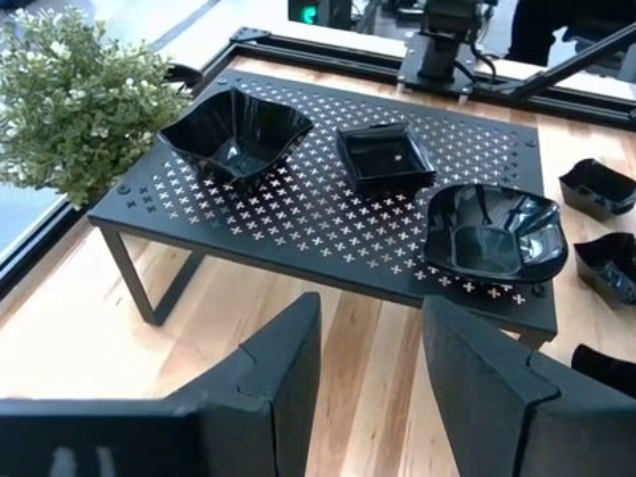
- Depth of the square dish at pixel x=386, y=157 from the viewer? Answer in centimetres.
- 33.8 centimetres
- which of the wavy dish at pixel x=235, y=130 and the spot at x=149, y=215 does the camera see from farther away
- the wavy dish at pixel x=235, y=130
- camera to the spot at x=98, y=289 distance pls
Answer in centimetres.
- 44.7 centimetres
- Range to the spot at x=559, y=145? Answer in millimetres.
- 649 millimetres
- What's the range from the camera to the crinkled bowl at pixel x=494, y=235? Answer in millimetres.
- 282 millimetres
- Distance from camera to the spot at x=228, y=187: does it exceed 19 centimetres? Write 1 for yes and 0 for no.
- 1
